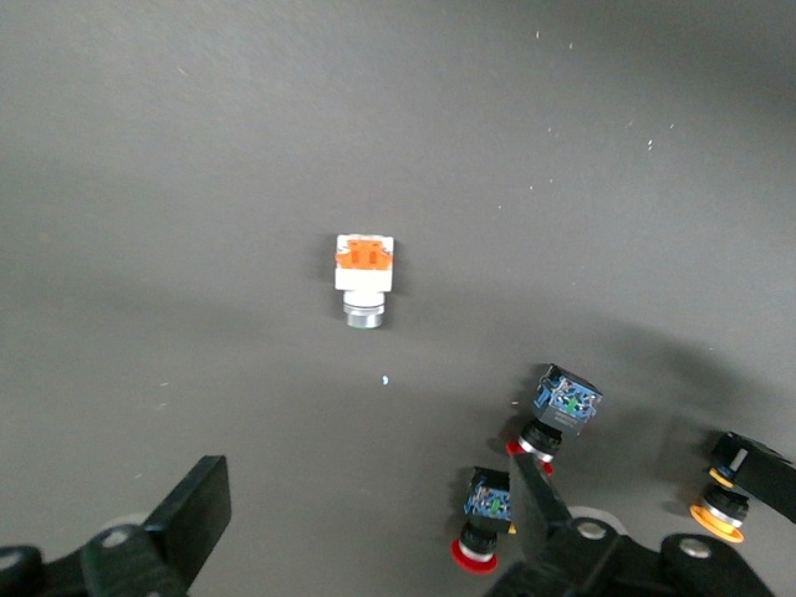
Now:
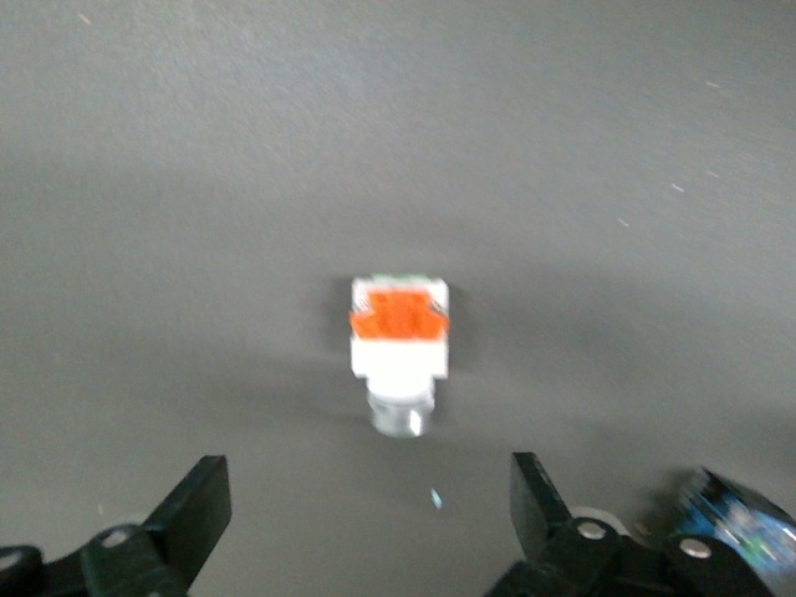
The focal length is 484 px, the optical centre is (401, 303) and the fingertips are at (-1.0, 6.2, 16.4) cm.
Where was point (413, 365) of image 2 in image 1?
[372, 284]
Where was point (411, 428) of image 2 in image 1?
[369, 325]
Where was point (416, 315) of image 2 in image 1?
[373, 254]
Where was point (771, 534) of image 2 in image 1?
[584, 397]
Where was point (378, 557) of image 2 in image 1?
[345, 417]
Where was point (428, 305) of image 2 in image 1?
[381, 249]
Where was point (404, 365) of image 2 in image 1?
[366, 283]
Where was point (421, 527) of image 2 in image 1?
[373, 397]
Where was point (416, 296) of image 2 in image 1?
[374, 243]
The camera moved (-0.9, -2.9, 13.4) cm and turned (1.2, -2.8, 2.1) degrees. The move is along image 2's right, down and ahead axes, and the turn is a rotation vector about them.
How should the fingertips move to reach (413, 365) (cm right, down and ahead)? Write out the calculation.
In image 1: (372, 284)
Lens distortion: small
With the camera's turn undone = (372, 284) rotated by (-1.2, 2.8, -2.1) degrees = (395, 295)
Parallax in y = 295 − 365 = -70 px
Pixels from centre = 295 − 303 = -8 px
Depth = (focal length × move down − pixels from centre × move ahead) / parallax = (484 × (-2.9) − (-8) × 13.4) / (-70) = (-1403.6 − (-107.2)) / (-70) = -1296.4 / (-70) = 18.5 cm
Right of the camera = (x − centre x) × depth / focal length = (413 − 401) × 18.5 / 484 = 0.5 cm
Down from the camera = (y − centre y) × depth / focal length = (365 − 303) × 18.5 / 484 = 2.4 cm
From the fingertips = (right, down, depth) − fingertips = (0.5, 2.4, 18.5) − (-1.0, 6.2, 16.4) = (1.5, -3.8, 2.1) cm
Would the fingertips close on that exact spot? no
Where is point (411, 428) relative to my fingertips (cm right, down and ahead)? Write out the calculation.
In image 1: (369, 325)
Lens distortion: small
With the camera's turn undone = (369, 325) rotated by (-1.2, 2.8, -2.1) degrees = (394, 336)
Parallax in y = 336 − 428 = -92 px
Pixels from centre = 336 − 303 = 33 px
Depth = (focal length × move down − pixels from centre × move ahead) / parallax = (484 × (-2.9) − 33 × 13.4) / (-92) = (-1403.6 − 442.2) / (-92) = -1845.8 / (-92) = 20.1 cm
Right of the camera = (x − centre x) × depth / focal length = (411 − 401) × 20.1 / 484 = 0.4 cm
Down from the camera = (y − centre y) × depth / focal length = (428 − 303) × 20.1 / 484 = 5.2 cm
From the fingertips = (right, down, depth) − fingertips = (0.4, 5.2, 20.1) − (-1.0, 6.2, 16.4) = (1.4, -1.0, 3.7) cm
Would the fingertips close on that exact spot? no
